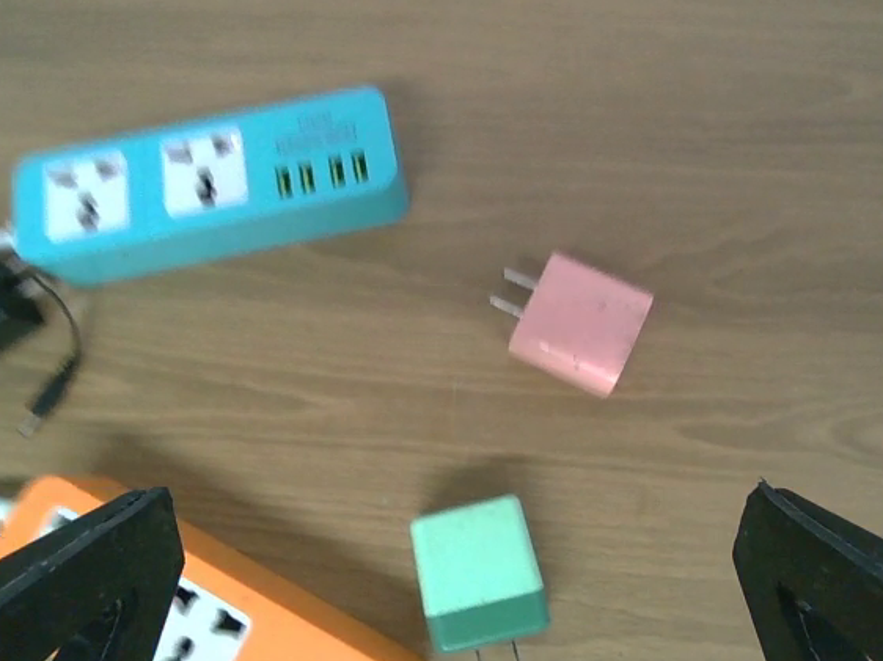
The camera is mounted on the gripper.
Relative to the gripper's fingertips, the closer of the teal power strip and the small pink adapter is the small pink adapter.
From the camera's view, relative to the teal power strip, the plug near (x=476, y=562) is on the right.
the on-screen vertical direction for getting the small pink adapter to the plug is down
